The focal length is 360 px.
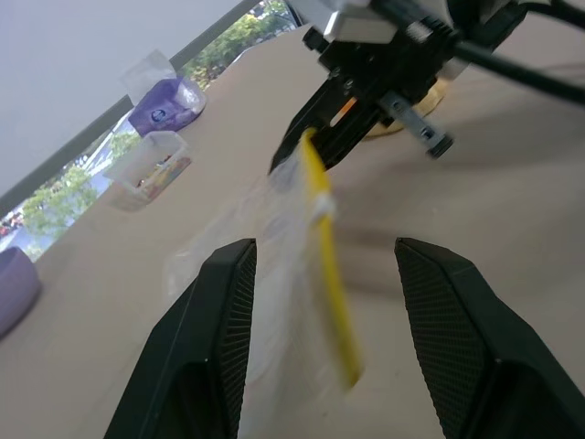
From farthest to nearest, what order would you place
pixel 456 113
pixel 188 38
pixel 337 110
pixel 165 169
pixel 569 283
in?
pixel 188 38 → pixel 165 169 → pixel 456 113 → pixel 337 110 → pixel 569 283

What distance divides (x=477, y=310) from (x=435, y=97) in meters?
0.239

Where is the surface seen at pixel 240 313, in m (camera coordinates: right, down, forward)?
(-0.011, 0.019, 0.075)

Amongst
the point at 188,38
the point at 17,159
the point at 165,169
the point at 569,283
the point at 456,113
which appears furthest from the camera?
the point at 188,38

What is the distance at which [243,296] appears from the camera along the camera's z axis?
0.257 feet

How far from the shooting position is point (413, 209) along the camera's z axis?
21.2 cm

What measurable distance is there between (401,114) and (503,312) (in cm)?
13.7

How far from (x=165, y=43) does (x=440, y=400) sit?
93.4 cm

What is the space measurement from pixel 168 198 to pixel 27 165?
1.417ft

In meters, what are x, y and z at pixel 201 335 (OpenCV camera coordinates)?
(-0.016, 0.020, 0.062)

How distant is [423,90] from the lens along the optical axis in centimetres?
18.1

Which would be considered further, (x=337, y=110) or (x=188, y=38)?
(x=188, y=38)

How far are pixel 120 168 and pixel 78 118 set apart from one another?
0.294 m

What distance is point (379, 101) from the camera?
0.607 feet

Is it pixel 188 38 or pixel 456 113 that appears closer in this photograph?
pixel 456 113

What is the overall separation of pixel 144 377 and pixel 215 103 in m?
0.622

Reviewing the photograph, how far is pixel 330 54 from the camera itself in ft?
0.593

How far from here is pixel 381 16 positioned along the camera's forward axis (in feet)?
0.485

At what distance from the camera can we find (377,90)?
18.0 cm

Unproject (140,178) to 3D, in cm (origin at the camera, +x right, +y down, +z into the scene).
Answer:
(-21.4, -6.0, 50.6)

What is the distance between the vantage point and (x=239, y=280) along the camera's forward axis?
7.6 cm

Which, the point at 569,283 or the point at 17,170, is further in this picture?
the point at 17,170

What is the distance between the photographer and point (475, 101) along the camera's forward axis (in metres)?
0.259
